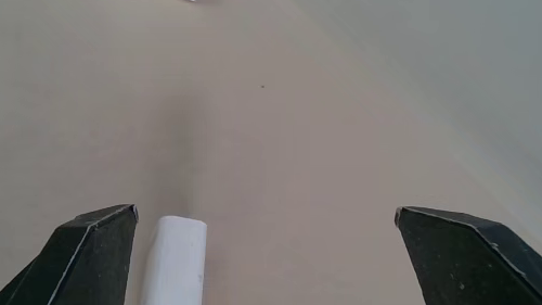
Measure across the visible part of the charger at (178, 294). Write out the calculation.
Actual span ≈ 2.5 cm
Opposite edges: (143, 289), (202, 298)
Span in the image = √((202 − 143)² + (298 − 289)²) = 60 px
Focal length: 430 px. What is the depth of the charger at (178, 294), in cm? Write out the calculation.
Depth = focal length × actual span ÷ span in the image = 430 × 2.5 ÷ 60 = 17.9 cm
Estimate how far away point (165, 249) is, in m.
0.190
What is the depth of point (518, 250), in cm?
6.9
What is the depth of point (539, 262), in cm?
6.6
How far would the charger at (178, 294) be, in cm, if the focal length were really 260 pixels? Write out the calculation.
Depth = focal length × actual span ÷ span in the image = 260 × 2.5 ÷ 60 = 10.8 cm
